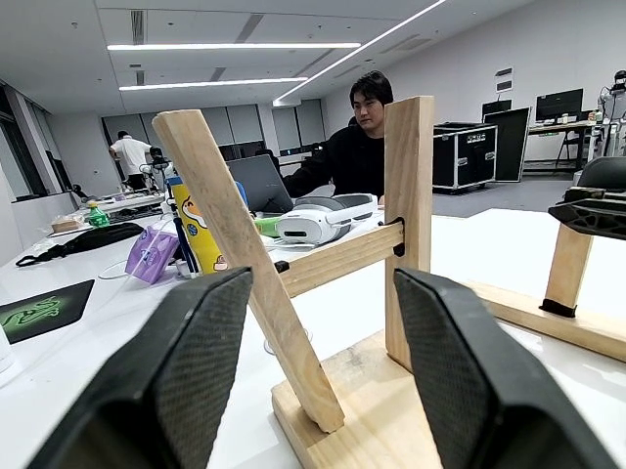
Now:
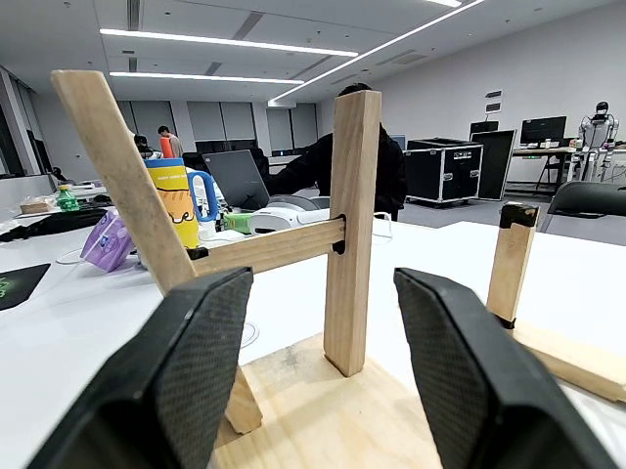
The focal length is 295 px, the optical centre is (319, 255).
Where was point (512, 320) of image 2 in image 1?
[573, 308]
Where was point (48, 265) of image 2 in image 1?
[92, 281]
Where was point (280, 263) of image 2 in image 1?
[348, 270]
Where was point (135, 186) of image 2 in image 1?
[233, 212]
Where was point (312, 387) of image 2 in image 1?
[383, 385]
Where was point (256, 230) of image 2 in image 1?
[286, 233]
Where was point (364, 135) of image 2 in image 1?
[420, 139]
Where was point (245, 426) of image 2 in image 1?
[330, 425]
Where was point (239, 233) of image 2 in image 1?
[267, 237]
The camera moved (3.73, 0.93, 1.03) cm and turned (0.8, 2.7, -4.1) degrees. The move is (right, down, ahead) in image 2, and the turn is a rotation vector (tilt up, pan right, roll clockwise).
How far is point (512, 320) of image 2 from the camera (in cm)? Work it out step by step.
In image 1: (573, 308)
Lens distortion: small
Corrected for the turn = (573, 308) rotated by (-0.8, -2.7, 4.1) degrees = (546, 327)
Disparity in x = 546 − 512 = 34 px
Pixels from centre = 546 − 319 = 227 px
Depth = (focal length × move right − pixels from centre × move ahead) / disparity = (295 × 3.73 − 227 × 1.03) / 34 = (1100.35 − 233.81) / 34 = 866.54 / 34 = 25.5 cm
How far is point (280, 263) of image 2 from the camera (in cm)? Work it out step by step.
In image 1: (348, 270)
Lens distortion: small
Corrected for the turn = (348, 270) rotated by (-0.8, -2.7, 4.1) degrees = (333, 276)
Disparity in x = 333 − 280 = 53 px
Pixels from centre = 333 − 319 = 14 px
Depth = (focal length × move right − pixels from centre × move ahead) / disparity = (295 × 3.73 − 14 × 1.03) / 53 = (1100.35 − 14.42) / 53 = 1085.93 / 53 = 20.5 cm
